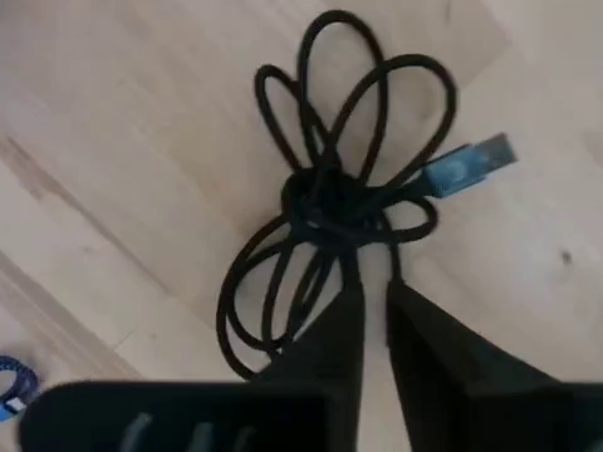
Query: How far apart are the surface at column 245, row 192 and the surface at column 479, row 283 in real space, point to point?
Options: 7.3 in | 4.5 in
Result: 4.5 in
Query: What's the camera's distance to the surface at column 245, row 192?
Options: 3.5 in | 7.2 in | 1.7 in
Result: 7.2 in
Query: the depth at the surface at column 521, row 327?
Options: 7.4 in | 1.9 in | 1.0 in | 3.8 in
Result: 7.4 in
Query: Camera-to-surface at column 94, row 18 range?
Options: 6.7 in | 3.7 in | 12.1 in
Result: 6.7 in
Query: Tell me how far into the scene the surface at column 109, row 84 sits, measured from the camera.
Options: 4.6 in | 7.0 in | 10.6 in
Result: 7.0 in
